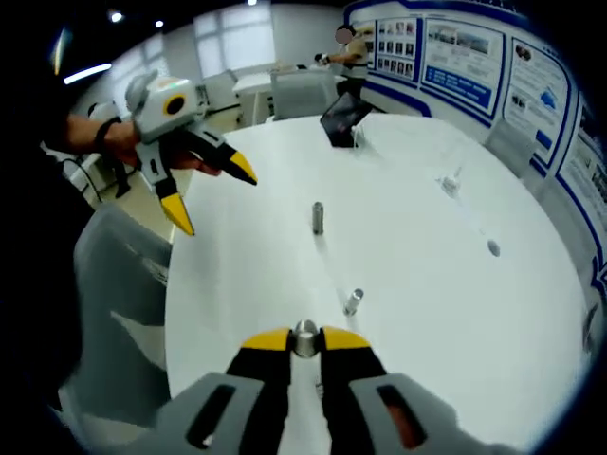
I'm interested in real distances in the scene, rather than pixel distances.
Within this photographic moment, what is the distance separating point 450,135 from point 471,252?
0.67 metres

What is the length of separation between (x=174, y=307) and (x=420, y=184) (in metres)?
0.53

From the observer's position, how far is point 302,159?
453 millimetres

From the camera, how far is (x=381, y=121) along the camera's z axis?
633mm

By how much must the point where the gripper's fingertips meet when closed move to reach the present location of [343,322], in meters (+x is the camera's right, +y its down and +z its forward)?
(0.041, 0.045, 0.098)

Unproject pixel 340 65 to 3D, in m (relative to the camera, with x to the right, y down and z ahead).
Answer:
(0.387, -1.930, 1.640)

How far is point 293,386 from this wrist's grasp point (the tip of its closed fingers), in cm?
12.1

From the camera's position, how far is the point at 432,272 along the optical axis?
0.835 feet

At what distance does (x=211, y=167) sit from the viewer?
0.23 metres

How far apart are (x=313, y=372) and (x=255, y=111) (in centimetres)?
206.8

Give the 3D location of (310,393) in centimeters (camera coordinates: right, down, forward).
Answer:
(0.4, 17.7, 17.0)

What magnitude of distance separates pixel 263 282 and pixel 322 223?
12.1cm

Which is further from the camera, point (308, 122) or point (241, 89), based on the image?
point (241, 89)

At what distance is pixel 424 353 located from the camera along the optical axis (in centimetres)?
18.5

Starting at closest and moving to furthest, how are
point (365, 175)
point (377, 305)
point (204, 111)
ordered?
point (377, 305) → point (365, 175) → point (204, 111)

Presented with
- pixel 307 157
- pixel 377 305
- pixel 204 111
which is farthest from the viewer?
pixel 204 111

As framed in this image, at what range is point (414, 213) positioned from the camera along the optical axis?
0.33 metres

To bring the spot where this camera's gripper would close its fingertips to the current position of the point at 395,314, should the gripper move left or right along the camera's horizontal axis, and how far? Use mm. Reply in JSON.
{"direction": "right", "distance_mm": 109}

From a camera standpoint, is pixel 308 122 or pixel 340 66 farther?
pixel 340 66

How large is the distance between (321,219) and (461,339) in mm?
274

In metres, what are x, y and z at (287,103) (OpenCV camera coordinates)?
(-0.127, -0.871, 1.113)

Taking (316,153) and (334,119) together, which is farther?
(334,119)

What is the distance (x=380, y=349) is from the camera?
198 mm

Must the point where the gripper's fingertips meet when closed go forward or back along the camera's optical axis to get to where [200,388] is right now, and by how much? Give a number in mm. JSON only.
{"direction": "back", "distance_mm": 80}

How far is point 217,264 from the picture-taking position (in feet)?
0.92

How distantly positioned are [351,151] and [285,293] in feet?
1.30

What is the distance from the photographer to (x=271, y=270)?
27.4 centimetres
